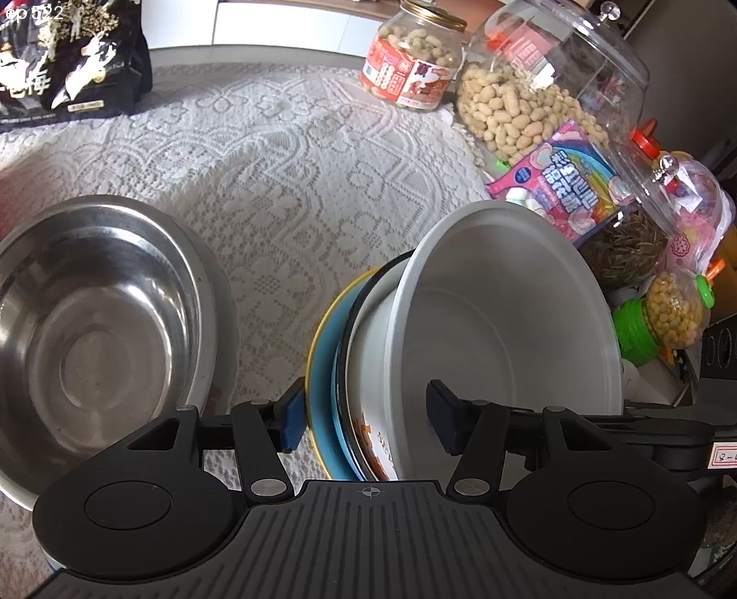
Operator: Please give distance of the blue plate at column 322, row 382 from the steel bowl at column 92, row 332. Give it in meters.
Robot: 0.169
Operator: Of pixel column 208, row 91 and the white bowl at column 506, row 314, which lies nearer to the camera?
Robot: white bowl at column 506, row 314
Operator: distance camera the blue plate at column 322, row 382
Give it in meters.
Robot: 0.120
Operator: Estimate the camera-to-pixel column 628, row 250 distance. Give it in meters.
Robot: 0.280
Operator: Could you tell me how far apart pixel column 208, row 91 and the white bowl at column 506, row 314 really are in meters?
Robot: 0.388
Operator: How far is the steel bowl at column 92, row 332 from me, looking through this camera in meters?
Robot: 0.169
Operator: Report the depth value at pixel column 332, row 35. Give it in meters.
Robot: 1.216
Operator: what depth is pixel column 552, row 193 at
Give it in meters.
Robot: 0.321
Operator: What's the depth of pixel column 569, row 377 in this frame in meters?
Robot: 0.160
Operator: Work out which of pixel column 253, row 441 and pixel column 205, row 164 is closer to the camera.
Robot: pixel column 253, row 441
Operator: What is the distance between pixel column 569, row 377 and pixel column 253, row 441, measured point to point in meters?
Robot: 0.160
